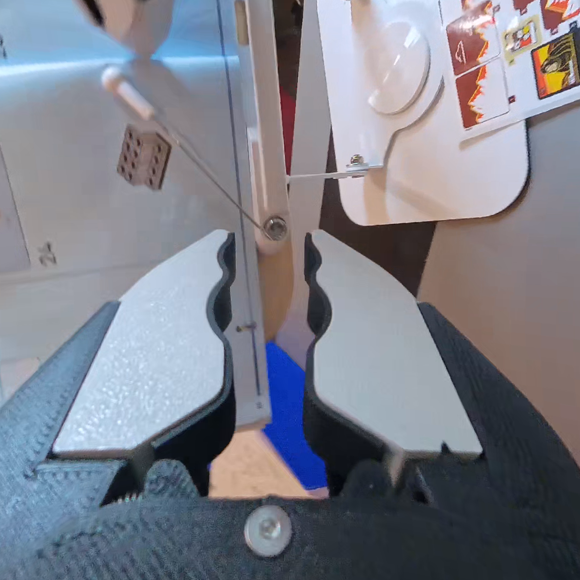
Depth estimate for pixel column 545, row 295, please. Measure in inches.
Roughly 9.7in.

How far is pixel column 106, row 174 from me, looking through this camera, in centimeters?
Roughly 15.6cm.

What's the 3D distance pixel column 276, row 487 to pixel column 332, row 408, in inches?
Roughly 16.5in.

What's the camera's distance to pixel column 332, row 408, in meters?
Roughly 0.072m.

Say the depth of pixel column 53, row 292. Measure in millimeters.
Roughly 165mm.

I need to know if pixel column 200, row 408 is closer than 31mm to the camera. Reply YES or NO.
NO.

